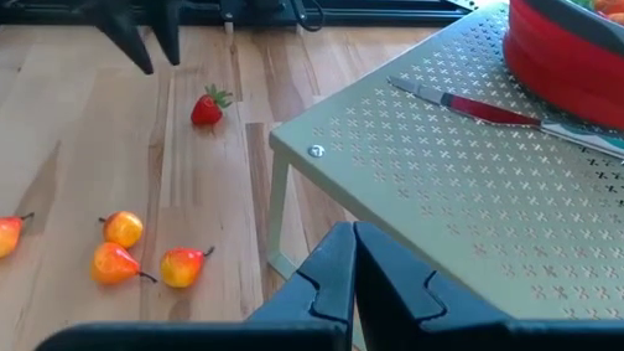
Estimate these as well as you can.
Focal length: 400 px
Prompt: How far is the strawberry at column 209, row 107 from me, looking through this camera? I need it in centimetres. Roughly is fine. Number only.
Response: 45

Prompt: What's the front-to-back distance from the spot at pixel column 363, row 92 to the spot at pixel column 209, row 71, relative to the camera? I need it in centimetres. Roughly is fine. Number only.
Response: 25

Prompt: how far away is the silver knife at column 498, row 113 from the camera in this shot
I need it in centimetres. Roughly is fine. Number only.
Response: 28

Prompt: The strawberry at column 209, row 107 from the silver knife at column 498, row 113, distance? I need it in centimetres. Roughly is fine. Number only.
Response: 30

